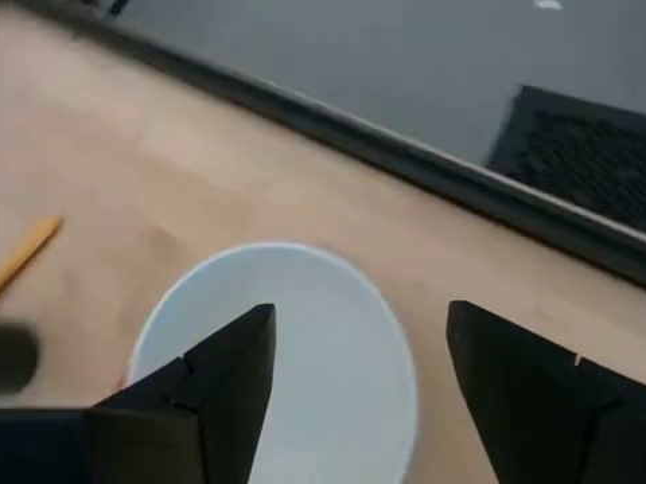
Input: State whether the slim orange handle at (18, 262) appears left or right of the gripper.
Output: Left
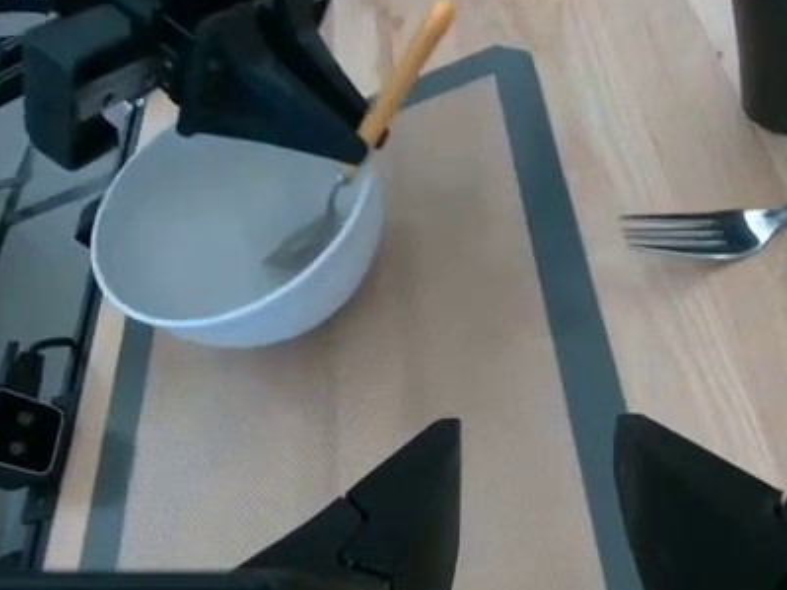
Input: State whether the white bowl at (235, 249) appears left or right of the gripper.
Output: Left
